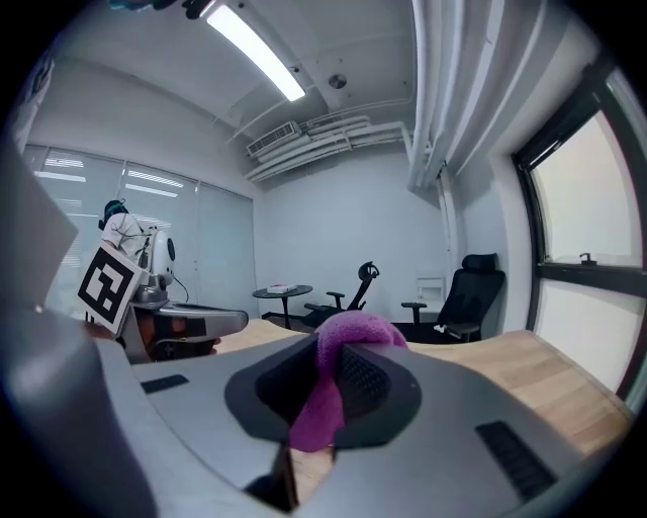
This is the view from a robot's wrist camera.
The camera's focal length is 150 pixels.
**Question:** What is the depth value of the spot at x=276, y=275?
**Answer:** 8.6 feet

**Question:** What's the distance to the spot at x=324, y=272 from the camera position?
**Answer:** 7.6 feet

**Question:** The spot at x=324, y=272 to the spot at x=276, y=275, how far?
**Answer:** 3.0 feet

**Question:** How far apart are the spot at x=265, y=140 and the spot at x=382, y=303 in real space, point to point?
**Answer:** 9.4 feet

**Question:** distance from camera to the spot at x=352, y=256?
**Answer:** 7.1 feet

